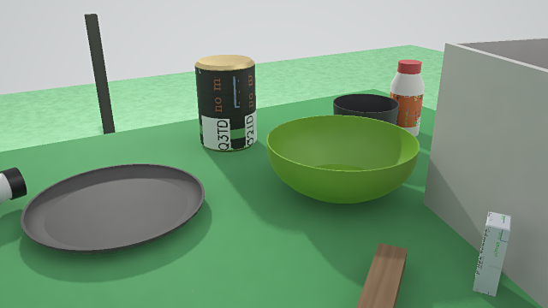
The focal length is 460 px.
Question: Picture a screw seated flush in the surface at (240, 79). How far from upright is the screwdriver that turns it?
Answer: 90 degrees

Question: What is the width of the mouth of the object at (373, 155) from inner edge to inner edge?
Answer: 14.9cm

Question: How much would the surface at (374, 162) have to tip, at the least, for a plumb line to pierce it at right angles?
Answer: 37 degrees

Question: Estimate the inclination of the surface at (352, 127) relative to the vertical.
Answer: 10 degrees

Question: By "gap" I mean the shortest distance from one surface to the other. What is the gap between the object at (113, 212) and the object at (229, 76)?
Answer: 7.9cm

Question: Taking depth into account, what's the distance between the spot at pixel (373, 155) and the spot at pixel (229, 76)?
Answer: 19.0cm

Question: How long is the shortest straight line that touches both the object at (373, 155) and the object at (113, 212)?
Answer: 7.1cm

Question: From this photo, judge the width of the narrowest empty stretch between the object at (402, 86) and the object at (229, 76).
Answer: 18.2cm

